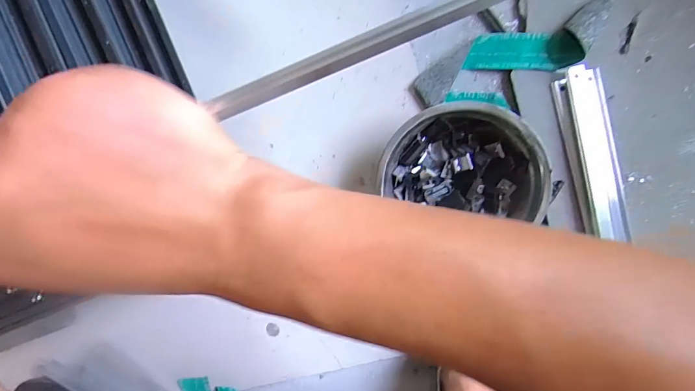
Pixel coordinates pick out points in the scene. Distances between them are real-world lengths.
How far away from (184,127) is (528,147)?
38.3 centimetres

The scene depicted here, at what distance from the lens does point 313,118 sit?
499mm

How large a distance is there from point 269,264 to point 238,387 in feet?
1.65

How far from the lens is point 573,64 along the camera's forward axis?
43.9 cm

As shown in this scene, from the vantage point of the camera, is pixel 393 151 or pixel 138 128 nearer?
pixel 138 128

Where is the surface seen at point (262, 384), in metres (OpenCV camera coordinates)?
(-0.120, 0.266, 0.555)

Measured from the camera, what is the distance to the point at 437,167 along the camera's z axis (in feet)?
1.57

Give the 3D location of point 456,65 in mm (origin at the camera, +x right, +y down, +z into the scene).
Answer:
(128, -152, 460)

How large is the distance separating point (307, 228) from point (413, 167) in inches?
13.97

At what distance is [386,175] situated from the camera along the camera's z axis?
1.494ft

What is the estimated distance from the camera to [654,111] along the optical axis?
44.7 centimetres

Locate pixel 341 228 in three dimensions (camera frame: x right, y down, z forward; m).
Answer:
(-0.002, 0.011, 0.135)

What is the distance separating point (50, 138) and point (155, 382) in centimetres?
55.2

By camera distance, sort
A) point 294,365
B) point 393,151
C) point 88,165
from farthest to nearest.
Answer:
1. point 294,365
2. point 393,151
3. point 88,165

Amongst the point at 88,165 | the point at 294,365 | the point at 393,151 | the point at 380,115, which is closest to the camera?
the point at 88,165

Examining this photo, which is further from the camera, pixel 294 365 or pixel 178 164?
pixel 294 365

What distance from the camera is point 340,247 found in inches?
5.24

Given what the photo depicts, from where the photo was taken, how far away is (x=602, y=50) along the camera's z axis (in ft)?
1.48

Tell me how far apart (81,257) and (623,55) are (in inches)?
21.35

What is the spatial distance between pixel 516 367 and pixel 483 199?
0.36 metres

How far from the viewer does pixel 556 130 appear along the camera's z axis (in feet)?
1.50

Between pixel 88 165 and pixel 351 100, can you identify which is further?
pixel 351 100

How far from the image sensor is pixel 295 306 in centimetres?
13.6
